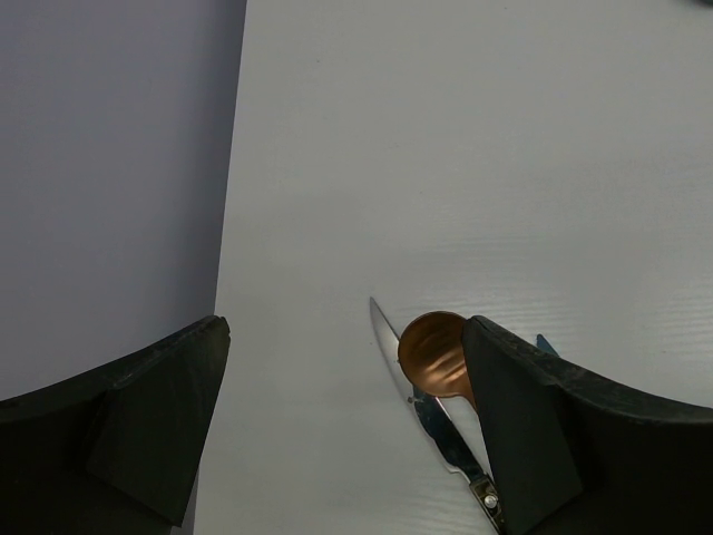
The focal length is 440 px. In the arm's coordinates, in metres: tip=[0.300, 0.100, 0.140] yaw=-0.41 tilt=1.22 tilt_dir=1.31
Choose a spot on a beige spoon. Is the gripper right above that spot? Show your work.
Beige spoon: at (431, 359)
Spot straight below the gripper: (417, 353)
Gap right in the picture ≈ 0.007 m
Gap up in the picture ≈ -0.003 m
Picture right, in the arm's axes = (cos(yaw), sin(yaw)) = (cos(-0.41), sin(-0.41)) = (0.917, -0.399)
Picture up, in the arm's axes = (-sin(yaw), cos(yaw)) = (0.399, 0.917)
Move = gap right × picture right + gap up × picture up = 0.007 × (0.917, -0.399) + (-0.003) × (0.399, 0.917) = (0.005, -0.006) m
Goal = tip + move = (0.300, 0.100) + (0.005, -0.006) = (0.305, 0.094) m
Length of the move = √(0.005² + (-0.006)²) = 0.008 m
Lined up (within 0.02 m)? 0.008 < 0.02, so yes
